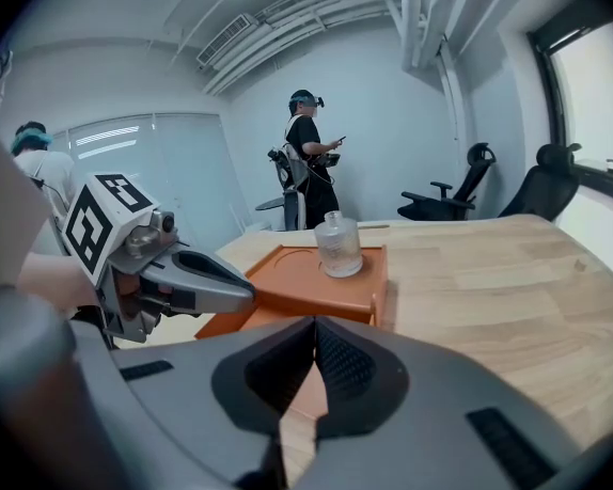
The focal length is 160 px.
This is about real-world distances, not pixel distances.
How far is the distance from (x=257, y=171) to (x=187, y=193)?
111.1 cm

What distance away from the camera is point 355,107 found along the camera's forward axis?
1.506 metres

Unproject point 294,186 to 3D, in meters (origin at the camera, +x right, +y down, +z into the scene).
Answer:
(-0.104, -0.485, 1.277)

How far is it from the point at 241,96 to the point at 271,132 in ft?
3.107

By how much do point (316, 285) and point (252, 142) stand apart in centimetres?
272.9

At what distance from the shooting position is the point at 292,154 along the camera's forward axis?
110.2 centimetres

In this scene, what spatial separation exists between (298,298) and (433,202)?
1.528 meters

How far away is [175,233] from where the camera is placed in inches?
6.15

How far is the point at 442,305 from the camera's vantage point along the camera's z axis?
0.207m

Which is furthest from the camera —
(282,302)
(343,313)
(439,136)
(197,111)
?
(197,111)

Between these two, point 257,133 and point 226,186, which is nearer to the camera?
point 257,133

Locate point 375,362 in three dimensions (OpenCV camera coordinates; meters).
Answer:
(0.033, 0.058, 0.066)

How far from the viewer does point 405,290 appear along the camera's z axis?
26.4 centimetres

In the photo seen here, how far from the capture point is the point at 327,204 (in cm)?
133.3

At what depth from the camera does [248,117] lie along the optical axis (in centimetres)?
206.2

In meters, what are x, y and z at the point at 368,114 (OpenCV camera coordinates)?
(0.726, -1.538, 1.490)

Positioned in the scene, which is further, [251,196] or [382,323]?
[251,196]

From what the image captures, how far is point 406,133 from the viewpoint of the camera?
1417 millimetres

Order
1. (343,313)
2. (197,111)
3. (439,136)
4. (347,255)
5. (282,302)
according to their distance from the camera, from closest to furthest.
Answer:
(343,313), (347,255), (282,302), (439,136), (197,111)

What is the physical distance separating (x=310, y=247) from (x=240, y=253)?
1.325 feet

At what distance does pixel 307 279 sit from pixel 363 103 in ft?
7.207

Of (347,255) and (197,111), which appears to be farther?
(197,111)

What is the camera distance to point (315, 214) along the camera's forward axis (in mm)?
1334
